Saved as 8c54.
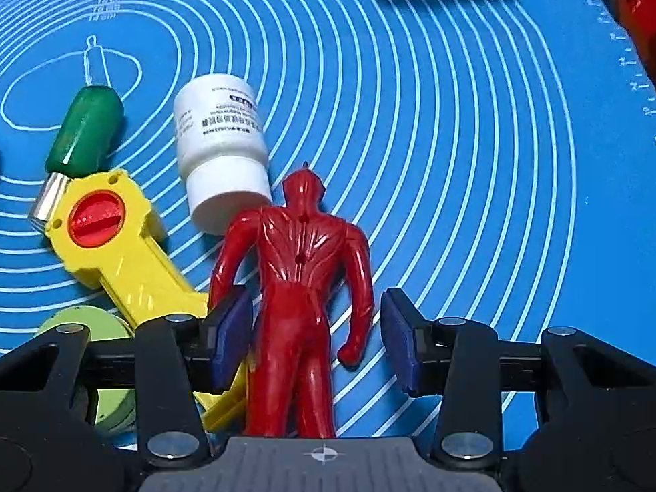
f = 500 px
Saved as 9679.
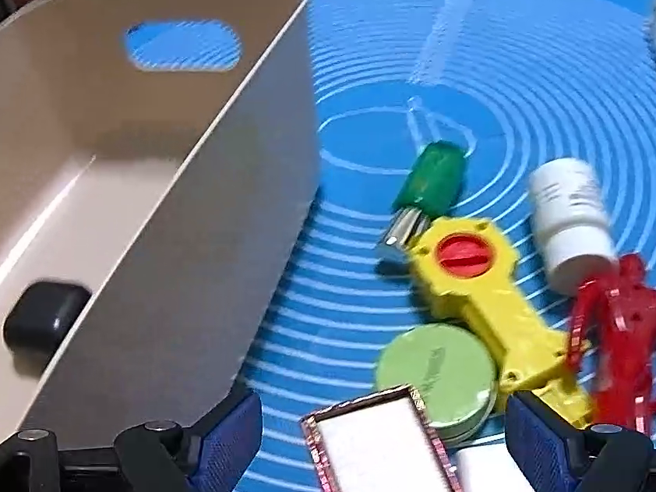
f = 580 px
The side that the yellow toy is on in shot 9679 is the right.
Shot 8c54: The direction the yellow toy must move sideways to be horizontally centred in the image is right.
